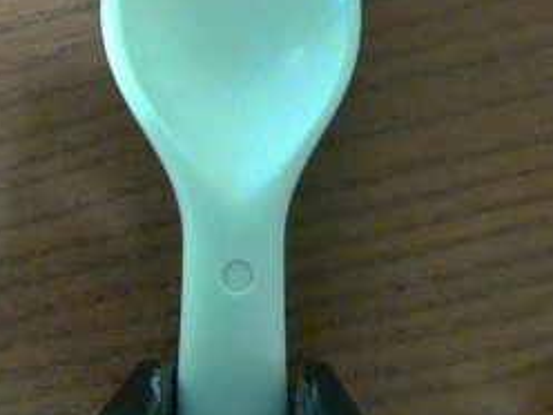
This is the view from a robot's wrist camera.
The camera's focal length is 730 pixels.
Is pixel (480, 295) less than 6 in out from the lens? Answer: Yes.
Is pixel (50, 105) less than 7 in out from the lens? Answer: Yes.
Is pixel (217, 215) less than 4.6 in out from the lens? Answer: Yes.
Is pixel (531, 16) less than 2.1 in out from the lens? Answer: No.
